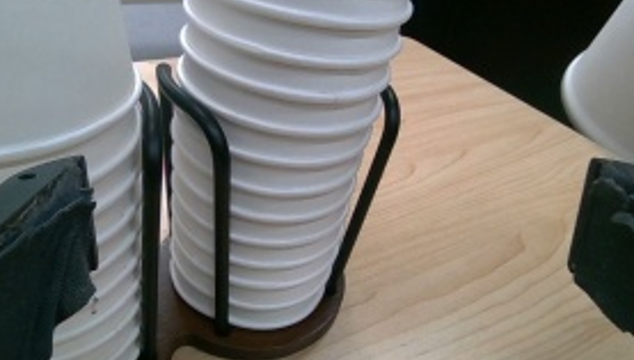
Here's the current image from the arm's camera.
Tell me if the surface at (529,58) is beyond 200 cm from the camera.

No

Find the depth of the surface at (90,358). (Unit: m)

The surface at (90,358) sits about 0.189 m away.

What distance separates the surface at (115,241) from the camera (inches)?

Maybe 6.7 in.

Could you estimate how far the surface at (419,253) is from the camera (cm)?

Estimated at 33.2 cm.

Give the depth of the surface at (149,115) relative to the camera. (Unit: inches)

Maybe 6.7 in.

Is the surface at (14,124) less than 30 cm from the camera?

Yes

